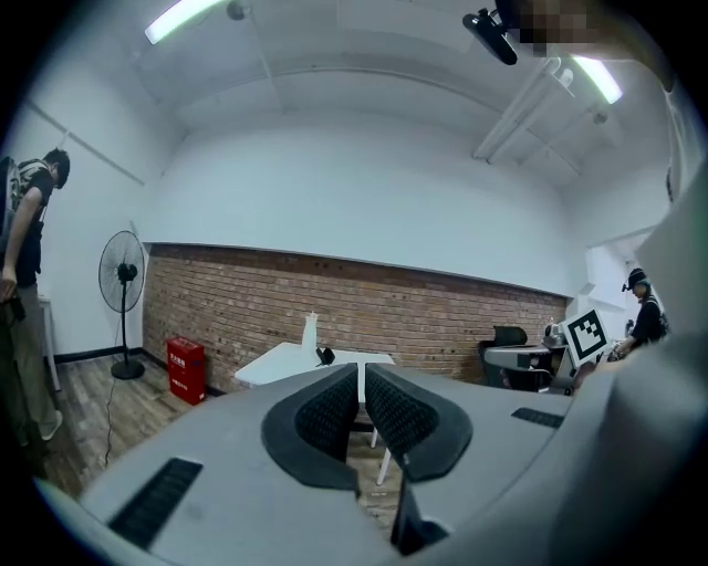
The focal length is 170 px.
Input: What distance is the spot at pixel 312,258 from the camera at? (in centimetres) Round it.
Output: 131
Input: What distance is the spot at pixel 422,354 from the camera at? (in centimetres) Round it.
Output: 125
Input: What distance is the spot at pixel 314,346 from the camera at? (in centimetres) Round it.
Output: 104
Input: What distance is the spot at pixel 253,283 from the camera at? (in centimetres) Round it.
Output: 127
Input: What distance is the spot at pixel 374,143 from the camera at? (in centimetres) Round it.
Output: 129
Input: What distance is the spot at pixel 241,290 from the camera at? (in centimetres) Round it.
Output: 125
